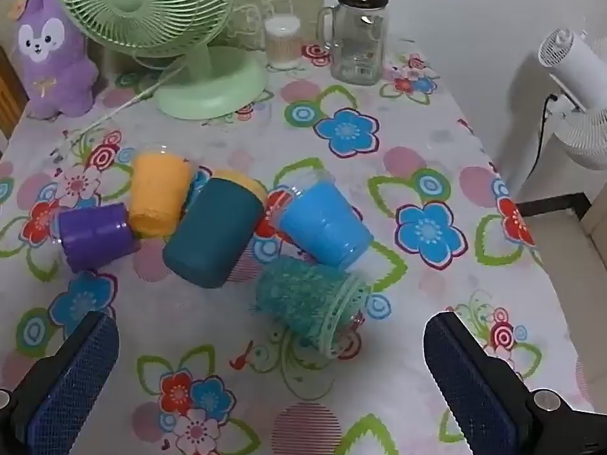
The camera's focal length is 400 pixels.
To get to the light blue cup at 325,225, does the purple plush toy need to travel up or down in the frame?

down

Which direction on screen, down or up, brings the purple plush toy to the dark teal cup at 213,233?

down

The light blue cup at 325,225 is fixed in place; which horizontal direction should the purple plush toy be shifted to reach it?

right

For a robot that picked up the white floor fan, which way would it carry it to reach the purple cup at 94,236, left or right in the frame?

left

Is the purple cup at 94,236 at a larger or smaller distance from the camera than the small container at 281,41? Say farther or closer.

closer

